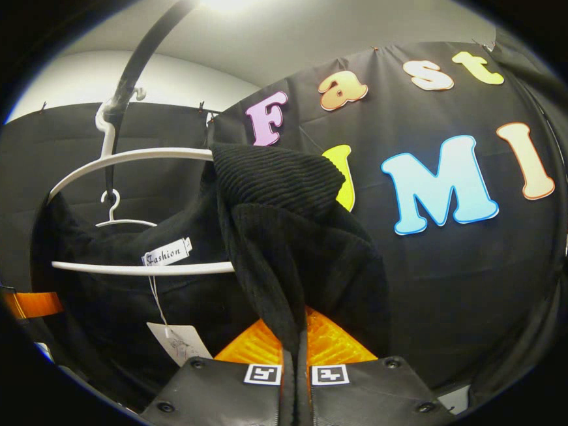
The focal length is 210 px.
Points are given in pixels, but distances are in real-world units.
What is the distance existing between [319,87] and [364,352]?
1.14 meters

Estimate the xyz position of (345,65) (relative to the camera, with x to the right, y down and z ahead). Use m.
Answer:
(0.295, -0.861, 0.786)

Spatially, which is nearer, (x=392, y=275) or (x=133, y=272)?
(x=133, y=272)

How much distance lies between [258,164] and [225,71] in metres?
3.20

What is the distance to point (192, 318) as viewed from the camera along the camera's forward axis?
5.21 inches

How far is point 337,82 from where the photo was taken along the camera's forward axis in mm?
810

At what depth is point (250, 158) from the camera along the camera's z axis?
0.12 meters

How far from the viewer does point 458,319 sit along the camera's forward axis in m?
0.41

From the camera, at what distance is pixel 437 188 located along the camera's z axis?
20.83 inches

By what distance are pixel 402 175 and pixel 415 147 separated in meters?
0.12

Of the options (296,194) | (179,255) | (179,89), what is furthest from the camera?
(179,89)

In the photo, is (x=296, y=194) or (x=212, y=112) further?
(x=212, y=112)

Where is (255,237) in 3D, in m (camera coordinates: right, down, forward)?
(-0.015, 0.014, 0.106)

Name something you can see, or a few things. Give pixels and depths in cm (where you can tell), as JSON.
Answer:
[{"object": "white label", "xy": [168, 252], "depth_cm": 14.3}, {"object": "paper tag", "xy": [177, 342], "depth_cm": 13.0}, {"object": "white hanger", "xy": [138, 154]}]

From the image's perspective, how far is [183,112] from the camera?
3.764 ft

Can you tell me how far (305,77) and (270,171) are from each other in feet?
3.82

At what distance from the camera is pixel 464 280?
0.43m

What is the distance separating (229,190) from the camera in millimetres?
110
